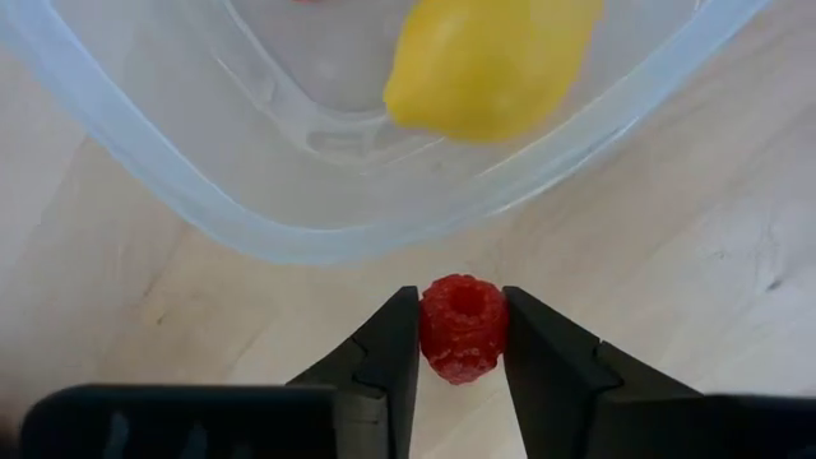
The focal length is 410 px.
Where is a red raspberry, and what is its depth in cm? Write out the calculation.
Position in the image: (464, 327)
Endpoints: (463, 274), (463, 383)
Apparent size = 383 − 274 = 109 px
True size ≈ 2.5 cm
Distance from the camera = focal length × true size ÷ apparent size = 410 × 2.5 ÷ 109 = 9.4 cm
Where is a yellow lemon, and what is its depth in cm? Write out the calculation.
Position in the image: (491, 64)
Endpoints: (392, 71), (578, 71)
Apparent size = 578 − 392 = 186 px
True size ≈ 5.4 cm
Distance from the camera = focal length × true size ÷ apparent size = 410 × 5.4 ÷ 186 = 11.9 cm
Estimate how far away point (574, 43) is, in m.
0.112
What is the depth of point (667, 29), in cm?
13.2
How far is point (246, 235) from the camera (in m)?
0.160
